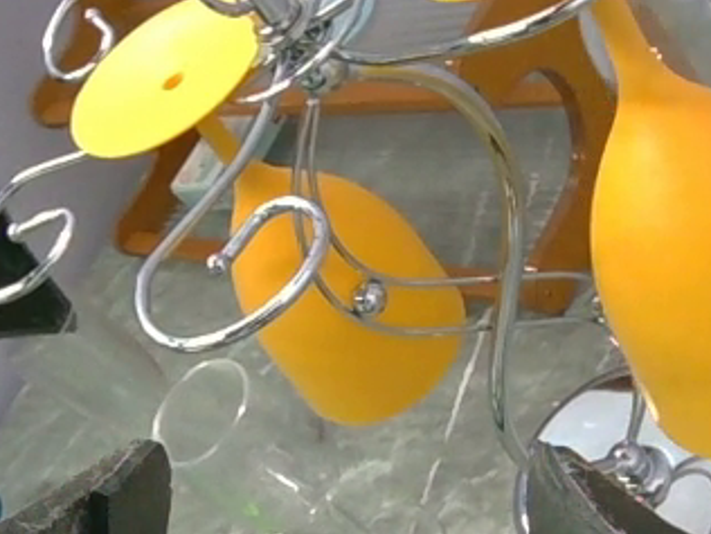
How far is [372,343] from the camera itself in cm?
39.1

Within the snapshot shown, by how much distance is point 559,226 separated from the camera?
608 millimetres

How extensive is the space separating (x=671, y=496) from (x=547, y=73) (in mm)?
256

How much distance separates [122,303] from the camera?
919 mm

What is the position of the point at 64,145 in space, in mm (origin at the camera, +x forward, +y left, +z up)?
(1017, 297, 122)

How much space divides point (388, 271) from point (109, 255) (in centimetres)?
65.7

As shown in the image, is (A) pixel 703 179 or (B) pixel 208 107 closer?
(A) pixel 703 179

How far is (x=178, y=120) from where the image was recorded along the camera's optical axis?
0.311m

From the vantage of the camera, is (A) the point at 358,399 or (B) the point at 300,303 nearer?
(B) the point at 300,303

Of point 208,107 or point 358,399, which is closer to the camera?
point 208,107

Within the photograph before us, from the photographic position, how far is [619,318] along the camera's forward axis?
0.280 metres

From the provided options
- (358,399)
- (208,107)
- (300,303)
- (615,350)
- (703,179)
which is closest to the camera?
(703,179)

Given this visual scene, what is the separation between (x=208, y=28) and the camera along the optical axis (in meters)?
0.338

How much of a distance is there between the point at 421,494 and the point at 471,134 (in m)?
0.310

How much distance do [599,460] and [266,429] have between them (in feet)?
0.564

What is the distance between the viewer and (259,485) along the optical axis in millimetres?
466

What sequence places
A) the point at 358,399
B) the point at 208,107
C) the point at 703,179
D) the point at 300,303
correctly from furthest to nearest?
1. the point at 358,399
2. the point at 300,303
3. the point at 208,107
4. the point at 703,179

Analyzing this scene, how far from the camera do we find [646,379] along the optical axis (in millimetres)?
295

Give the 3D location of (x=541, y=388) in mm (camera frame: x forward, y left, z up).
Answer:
(584, -112, -74)

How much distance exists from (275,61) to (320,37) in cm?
1.6

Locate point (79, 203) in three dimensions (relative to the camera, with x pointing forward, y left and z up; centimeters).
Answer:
(101.9, 28.3, 6.3)

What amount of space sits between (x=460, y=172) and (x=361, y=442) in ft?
0.760

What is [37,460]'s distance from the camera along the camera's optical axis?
2.782 ft
